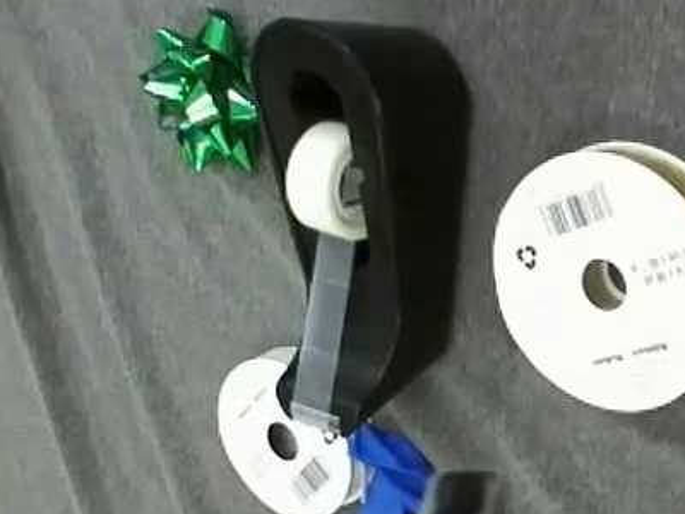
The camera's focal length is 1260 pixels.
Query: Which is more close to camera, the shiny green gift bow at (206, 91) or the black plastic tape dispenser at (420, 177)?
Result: The nearer one is the black plastic tape dispenser.
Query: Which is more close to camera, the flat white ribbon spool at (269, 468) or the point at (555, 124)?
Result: The nearer one is the point at (555, 124).
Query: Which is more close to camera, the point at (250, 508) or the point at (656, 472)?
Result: The nearer one is the point at (656, 472).
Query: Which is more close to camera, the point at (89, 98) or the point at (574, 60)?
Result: The nearer one is the point at (574, 60).
